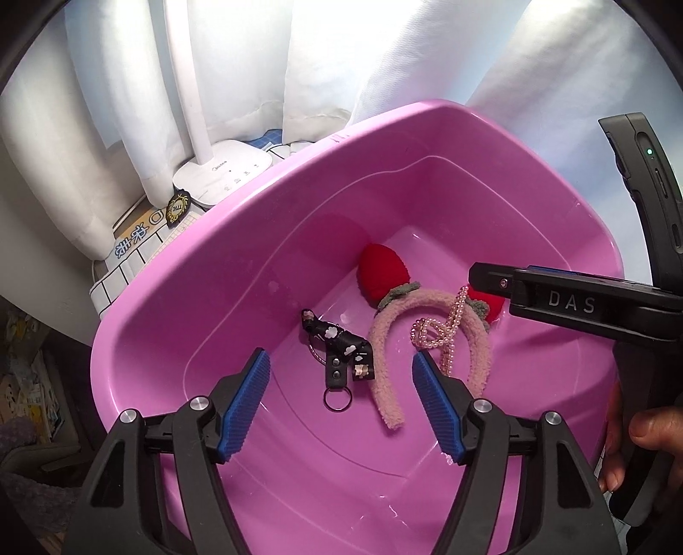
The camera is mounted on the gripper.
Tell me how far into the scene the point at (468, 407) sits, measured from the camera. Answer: Depth: 7.5 centimetres.
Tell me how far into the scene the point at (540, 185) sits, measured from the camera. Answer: Depth: 18.2 centimetres.
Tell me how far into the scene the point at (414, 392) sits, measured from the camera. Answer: Depth: 25.5 centimetres.
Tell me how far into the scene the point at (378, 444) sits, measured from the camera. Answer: Depth: 23.0 centimetres.
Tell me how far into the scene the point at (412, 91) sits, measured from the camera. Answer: Depth: 17.1 centimetres.
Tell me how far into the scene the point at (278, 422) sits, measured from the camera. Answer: Depth: 22.9 centimetres.
